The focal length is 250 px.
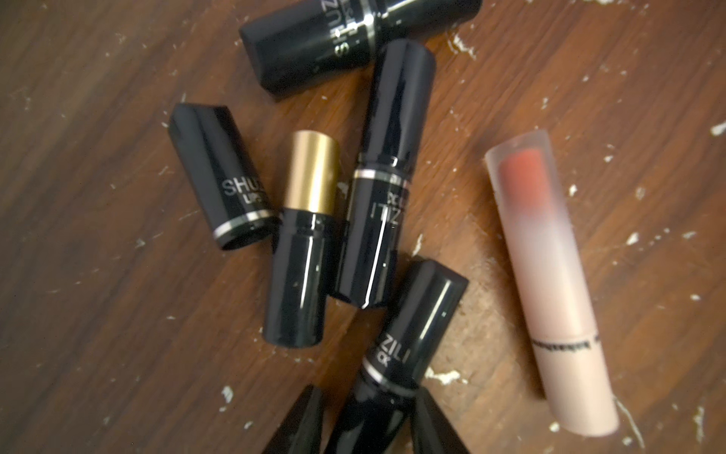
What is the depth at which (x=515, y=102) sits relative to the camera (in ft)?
0.32

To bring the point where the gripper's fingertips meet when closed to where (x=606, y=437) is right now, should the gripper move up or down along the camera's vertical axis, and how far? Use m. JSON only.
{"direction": "down", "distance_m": 0.020}

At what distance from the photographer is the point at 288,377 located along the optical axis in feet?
0.32

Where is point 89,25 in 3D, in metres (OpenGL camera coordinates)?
(-0.101, 0.077, -0.094)

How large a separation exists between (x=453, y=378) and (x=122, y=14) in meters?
0.18

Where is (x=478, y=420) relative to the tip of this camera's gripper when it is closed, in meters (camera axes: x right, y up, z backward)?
(0.044, -0.012, -0.003)

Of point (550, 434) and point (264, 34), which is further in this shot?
point (550, 434)

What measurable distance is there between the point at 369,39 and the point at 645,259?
12.7cm

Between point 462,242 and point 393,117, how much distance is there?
4.9cm

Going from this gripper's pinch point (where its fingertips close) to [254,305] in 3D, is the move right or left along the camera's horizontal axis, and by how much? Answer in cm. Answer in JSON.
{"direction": "left", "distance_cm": 4.1}

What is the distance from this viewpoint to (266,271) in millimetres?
96

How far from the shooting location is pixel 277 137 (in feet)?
0.31

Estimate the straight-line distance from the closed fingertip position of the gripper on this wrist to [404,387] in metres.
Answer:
0.02

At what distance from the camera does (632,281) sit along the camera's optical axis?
98mm

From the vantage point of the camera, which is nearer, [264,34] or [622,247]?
[264,34]

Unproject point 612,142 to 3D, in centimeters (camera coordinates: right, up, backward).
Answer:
(9.5, 3.7, -9.7)

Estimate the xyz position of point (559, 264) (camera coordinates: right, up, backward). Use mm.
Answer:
(63, -5, -82)

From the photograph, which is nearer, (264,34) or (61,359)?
(264,34)

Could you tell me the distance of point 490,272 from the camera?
0.10 meters

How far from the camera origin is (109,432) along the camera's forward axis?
0.10 metres

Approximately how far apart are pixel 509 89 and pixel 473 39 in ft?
0.07

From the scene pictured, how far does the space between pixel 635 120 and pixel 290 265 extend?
13.7 centimetres

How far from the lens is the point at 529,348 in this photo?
9.8 centimetres

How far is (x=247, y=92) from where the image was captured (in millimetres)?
95

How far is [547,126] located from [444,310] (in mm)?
77
